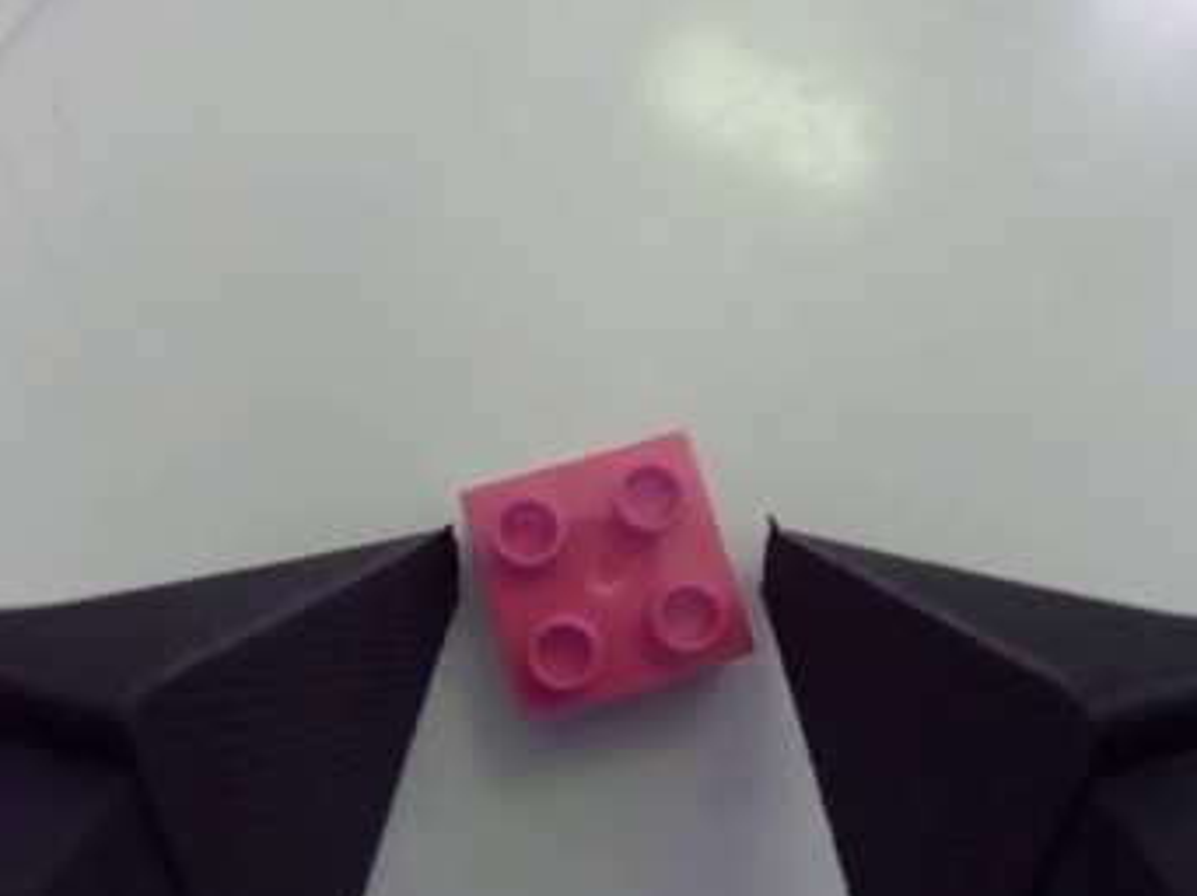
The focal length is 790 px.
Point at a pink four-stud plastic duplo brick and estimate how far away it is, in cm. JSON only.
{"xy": [607, 572], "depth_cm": 10.1}
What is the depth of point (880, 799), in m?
0.067
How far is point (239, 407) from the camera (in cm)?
12.2
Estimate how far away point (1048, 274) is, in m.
0.137
